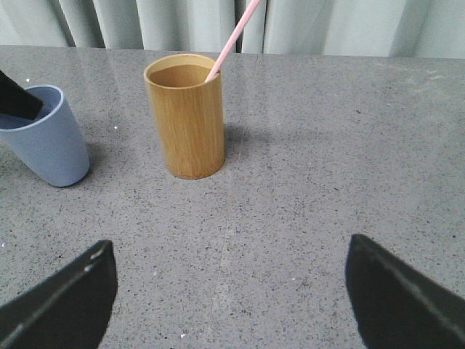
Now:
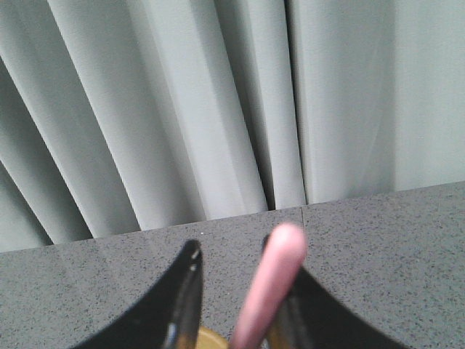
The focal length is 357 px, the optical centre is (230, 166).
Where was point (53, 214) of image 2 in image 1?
[79, 22]
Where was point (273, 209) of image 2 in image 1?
[239, 52]
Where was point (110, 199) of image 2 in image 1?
[124, 21]
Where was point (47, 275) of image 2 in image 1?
[78, 63]
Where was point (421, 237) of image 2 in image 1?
[320, 78]
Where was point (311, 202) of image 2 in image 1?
[265, 52]
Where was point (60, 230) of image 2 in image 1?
[83, 37]
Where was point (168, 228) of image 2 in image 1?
[164, 52]
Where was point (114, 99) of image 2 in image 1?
out of view
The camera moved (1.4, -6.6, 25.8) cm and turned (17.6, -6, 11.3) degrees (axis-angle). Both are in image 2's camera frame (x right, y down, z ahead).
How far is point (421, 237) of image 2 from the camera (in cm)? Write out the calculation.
Same point in image 1: (320, 78)
Lens distortion: small
Without the rotation = (320, 78) rotated by (-17.6, 6, -11.3) degrees = (349, 168)
Parallax in x = 349 − 421 = -72 px
Pixels from centre = 349 − 230 = 119 px
Depth = (focal length × move right − pixels from centre × move ahead) ÷ parallax = (357 × 1.4 − 119 × 25.8) ÷ (-72) = (499.8 − 3070.2) ÷ (-72) = -2570.4 ÷ (-72) = 35.7 cm
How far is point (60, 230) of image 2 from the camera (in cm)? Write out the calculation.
Same point in image 1: (83, 37)
Lens distortion: small
Without the rotation = (83, 37) rotated by (-17.6, 6, -11.3) degrees = (121, 178)
Parallax in x = 121 − 60 = 61 px
Pixels from centre = 121 − 230 = -109 px
Depth = (focal length × move right − pixels from centre × move ahead) ÷ parallax = (357 × 1.4 − (-109) × 25.8) ÷ 61 = (499.8 − (-2812.2)) ÷ 61 = 3312 ÷ 61 = 54.3 cm
